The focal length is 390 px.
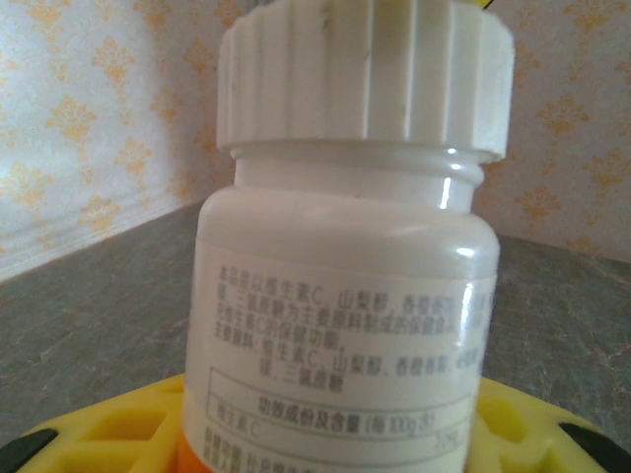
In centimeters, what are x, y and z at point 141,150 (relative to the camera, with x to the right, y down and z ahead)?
(-24.3, -12.5, 55.4)

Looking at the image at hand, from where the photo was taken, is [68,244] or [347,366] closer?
[347,366]

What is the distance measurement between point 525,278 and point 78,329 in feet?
1.57

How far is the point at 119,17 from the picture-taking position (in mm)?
482

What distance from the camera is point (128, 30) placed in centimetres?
49.6

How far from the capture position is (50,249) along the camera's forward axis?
0.48 m

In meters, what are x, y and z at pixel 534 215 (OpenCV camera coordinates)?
(0.332, -0.033, 0.570)

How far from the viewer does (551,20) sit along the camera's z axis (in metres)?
0.47

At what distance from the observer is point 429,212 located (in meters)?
0.06

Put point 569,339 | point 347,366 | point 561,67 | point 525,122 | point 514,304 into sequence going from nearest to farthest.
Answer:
point 347,366 < point 569,339 < point 514,304 < point 561,67 < point 525,122

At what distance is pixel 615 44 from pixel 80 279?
68.2cm

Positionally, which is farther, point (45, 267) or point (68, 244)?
point (68, 244)

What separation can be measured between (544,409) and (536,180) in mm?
571

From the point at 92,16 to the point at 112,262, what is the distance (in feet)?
0.97

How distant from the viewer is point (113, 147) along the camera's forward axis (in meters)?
0.52

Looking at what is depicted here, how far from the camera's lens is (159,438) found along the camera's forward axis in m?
0.06

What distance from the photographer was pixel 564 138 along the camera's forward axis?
1.686ft

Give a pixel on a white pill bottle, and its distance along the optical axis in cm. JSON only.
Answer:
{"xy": [345, 277], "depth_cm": 5.0}
